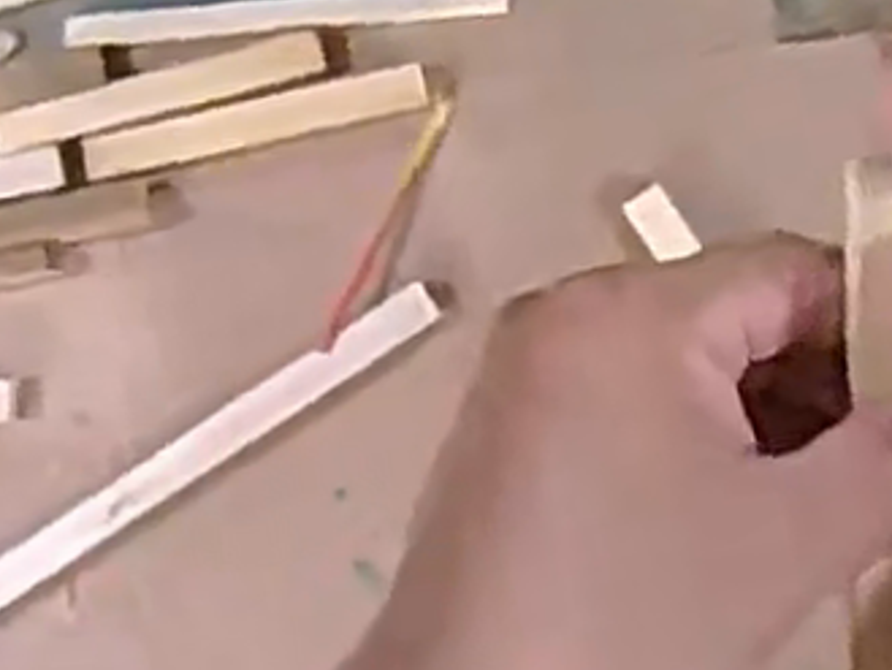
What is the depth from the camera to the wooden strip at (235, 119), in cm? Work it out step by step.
Opposite edges: (82, 165), (428, 84)
Actual span across the view ≈ 11.1 cm
Span in the image = √((428 - 82)² + (165 - 84)²) = 355 px
Focal length ≈ 1860 px
Depth = focal length · actual span / span in the image = 1860 · 11.1 / 355 = 58.2 cm
